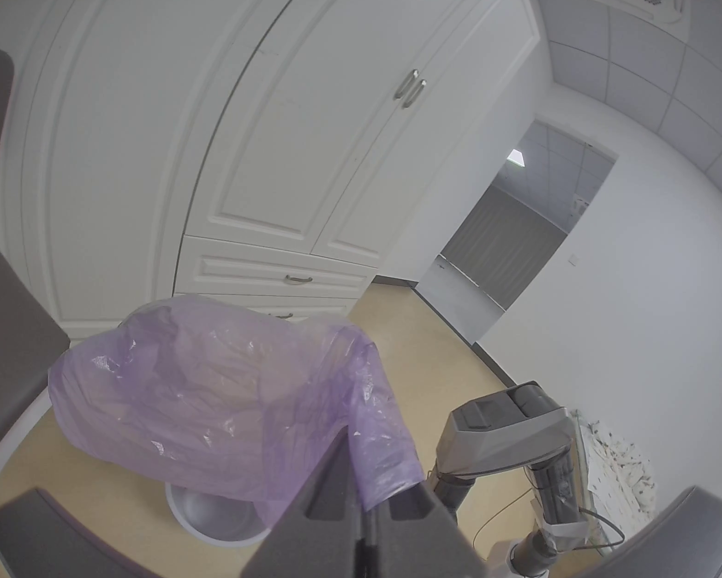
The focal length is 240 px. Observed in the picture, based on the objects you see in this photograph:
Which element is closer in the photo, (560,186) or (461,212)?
(461,212)

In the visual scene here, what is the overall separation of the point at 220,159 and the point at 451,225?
94.32 inches

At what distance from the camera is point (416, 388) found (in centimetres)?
127.2

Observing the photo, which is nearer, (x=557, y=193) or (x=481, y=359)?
(x=481, y=359)

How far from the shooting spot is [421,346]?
5.641 ft

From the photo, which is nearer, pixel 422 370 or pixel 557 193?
pixel 422 370

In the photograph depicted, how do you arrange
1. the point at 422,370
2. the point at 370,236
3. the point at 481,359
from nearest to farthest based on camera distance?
the point at 370,236 → the point at 422,370 → the point at 481,359

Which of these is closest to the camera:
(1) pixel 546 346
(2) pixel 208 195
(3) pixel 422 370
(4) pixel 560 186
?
(2) pixel 208 195

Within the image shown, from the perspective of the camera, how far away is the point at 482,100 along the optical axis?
71.7 cm

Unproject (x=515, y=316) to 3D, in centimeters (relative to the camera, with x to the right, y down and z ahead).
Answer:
(143.7, 23.5, 197.9)

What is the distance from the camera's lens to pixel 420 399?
1204 millimetres

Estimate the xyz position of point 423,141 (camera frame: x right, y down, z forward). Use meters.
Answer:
(0.210, -0.507, 0.738)

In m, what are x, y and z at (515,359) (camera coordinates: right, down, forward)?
(1.446, 0.642, 1.935)

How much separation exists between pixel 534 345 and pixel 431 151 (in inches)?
77.12

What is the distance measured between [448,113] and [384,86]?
30.1 cm

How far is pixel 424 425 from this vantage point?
41.11 inches

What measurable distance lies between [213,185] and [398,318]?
163.6 centimetres

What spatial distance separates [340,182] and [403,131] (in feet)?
0.856

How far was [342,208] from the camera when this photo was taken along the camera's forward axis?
2.482 ft

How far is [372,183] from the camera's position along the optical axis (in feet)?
2.467

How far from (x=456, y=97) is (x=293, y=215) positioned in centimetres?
68.4

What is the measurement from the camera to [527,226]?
516.6 centimetres

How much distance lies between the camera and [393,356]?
141.1 cm
